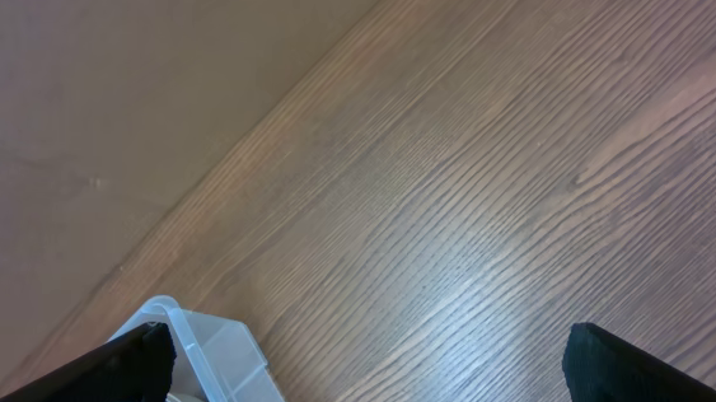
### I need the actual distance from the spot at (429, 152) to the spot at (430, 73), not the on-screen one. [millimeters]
around 111 millimeters

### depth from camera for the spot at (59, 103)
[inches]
around 17.2 inches

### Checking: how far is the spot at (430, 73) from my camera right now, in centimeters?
around 53.3 centimeters

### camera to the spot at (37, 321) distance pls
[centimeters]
around 63.4 centimeters

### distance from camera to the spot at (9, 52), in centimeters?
around 38.0 centimeters

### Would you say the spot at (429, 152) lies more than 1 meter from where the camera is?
nope

